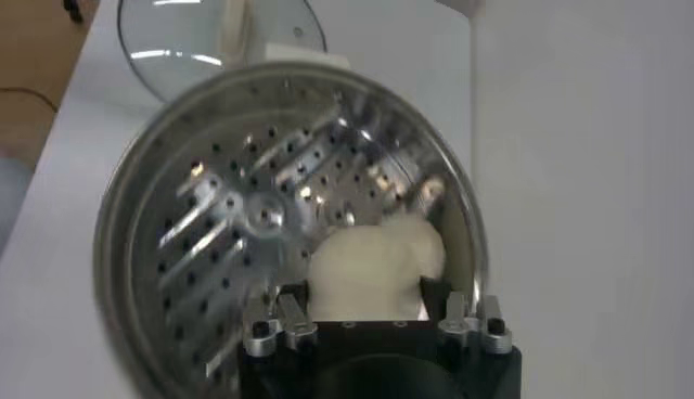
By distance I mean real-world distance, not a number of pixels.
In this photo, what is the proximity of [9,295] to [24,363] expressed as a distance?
70mm

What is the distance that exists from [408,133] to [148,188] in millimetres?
228

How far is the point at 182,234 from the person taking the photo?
29.3cm

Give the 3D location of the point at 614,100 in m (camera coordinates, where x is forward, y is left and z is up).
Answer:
(0.428, -0.321, 0.128)

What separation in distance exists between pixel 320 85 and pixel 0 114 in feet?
3.915

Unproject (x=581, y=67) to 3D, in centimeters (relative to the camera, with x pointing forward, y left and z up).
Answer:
(47.8, -31.3, 18.7)

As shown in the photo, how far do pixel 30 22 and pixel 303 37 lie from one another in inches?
42.44

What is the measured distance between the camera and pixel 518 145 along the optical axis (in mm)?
554

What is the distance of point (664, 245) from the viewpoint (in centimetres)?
35.1

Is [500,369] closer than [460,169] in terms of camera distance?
Yes

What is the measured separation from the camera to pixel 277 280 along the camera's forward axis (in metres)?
0.310

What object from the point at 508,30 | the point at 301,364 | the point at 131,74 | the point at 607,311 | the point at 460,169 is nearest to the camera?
the point at 301,364

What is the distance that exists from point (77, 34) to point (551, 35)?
4.394 feet

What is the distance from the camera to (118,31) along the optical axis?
46.1cm

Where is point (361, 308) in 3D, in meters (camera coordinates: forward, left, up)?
(0.220, -0.007, -0.063)

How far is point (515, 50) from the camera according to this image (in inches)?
23.67

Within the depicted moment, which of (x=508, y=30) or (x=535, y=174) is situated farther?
(x=508, y=30)

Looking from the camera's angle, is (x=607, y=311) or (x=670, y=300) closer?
(x=670, y=300)

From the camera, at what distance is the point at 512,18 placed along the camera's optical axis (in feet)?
2.041

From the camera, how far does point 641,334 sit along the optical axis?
351 mm

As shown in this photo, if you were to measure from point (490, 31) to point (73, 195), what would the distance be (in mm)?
715

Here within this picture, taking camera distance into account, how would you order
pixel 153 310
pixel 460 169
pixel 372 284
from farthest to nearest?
pixel 460 169, pixel 153 310, pixel 372 284

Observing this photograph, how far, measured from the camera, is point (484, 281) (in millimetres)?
323
